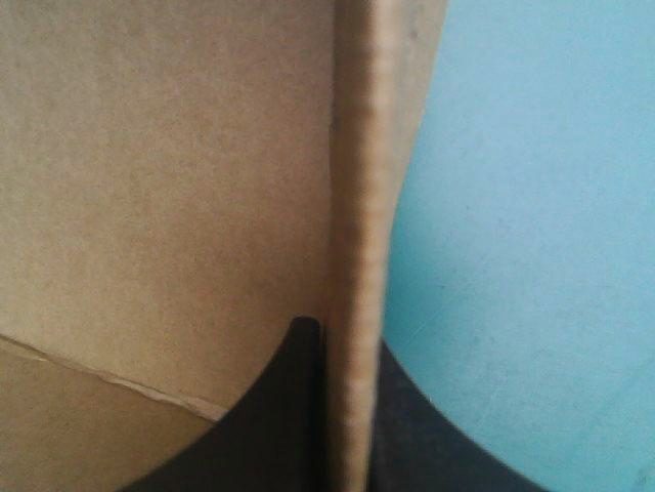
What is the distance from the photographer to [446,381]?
24.2 cm

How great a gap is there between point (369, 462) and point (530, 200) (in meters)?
0.198

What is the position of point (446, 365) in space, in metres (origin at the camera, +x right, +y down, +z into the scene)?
(0.057, 0.068, 0.242)

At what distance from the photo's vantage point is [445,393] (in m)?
0.242

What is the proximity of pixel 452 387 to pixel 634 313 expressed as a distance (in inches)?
3.48

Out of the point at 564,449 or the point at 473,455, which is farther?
the point at 564,449

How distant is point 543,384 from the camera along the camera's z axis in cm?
23.6

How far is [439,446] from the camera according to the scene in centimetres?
7.0

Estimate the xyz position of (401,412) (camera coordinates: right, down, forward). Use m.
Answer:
(0.012, 0.030, 0.080)

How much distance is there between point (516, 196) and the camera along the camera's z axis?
0.787 feet

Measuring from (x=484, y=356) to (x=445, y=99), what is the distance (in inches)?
4.86

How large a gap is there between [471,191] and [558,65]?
71 millimetres

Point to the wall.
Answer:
(363, 154)

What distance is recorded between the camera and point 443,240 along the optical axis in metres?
0.243

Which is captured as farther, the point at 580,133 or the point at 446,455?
the point at 580,133

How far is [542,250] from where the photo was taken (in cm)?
23.7

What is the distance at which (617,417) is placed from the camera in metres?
0.232
